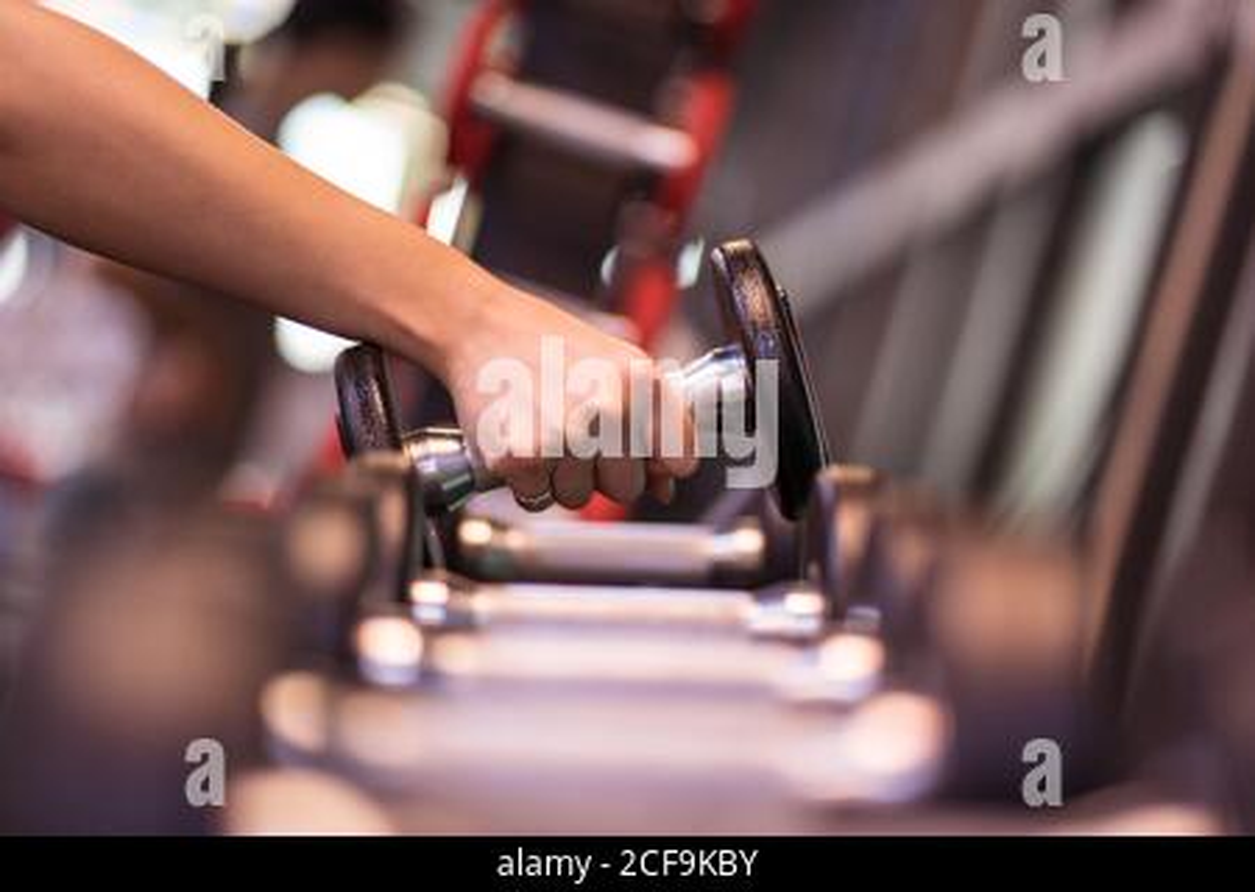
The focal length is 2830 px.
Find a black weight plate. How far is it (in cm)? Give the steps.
Location: (779, 347)
Edges: (737, 241), (801, 514)
Size in the image = √((801 − 737)² + (514 − 241)²) = 280 px
Real size ≈ 11.6 cm
Depth = focal length × real size ÷ size in the image = 2830 × 11.6 ÷ 280 = 117.2 cm
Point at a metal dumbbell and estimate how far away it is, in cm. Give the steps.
Location: (704, 380)
Edges: (341, 436), (804, 363)
Size in the image = √((804 − 341)² + (436 − 363)²) = 469 px
Real size ≈ 19.6 cm
Depth = focal length × real size ÷ size in the image = 2830 × 19.6 ÷ 469 = 118.3 cm
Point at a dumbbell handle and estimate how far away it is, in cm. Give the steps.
Location: (472, 478)
Edges: (419, 478), (746, 369)
Size in the image = √((746 − 419)² + (478 − 369)²) = 345 px
Real size ≈ 14.5 cm
Depth = focal length × real size ÷ size in the image = 2830 × 14.5 ÷ 345 = 118.9 cm
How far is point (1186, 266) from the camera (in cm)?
106.8
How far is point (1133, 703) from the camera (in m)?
0.927
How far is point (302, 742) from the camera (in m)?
0.886
